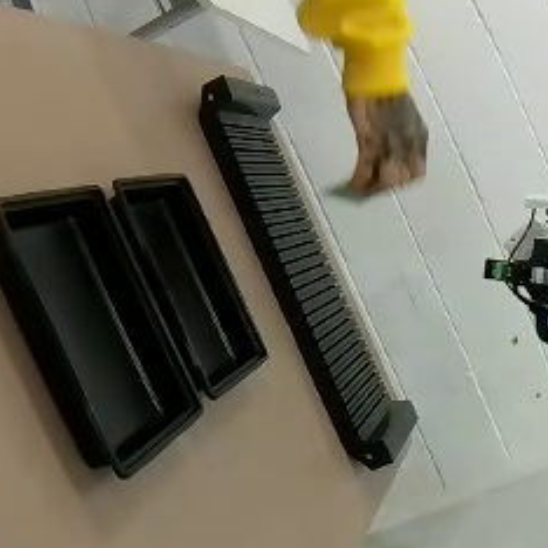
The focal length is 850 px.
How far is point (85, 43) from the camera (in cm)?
72.2
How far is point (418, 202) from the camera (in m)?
2.096
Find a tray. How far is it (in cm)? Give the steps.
Position in the image: (66, 268)
Edges: (33, 196), (151, 456)
Span in pixels = sqrt((151 - 33)**2 + (456 - 196)**2) = 286 px
Real span ~ 18.6 cm
Depth = focal length * real span / span in pixels = 850 * 18.6 / 286 = 55.3 cm
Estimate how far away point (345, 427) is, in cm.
95.0
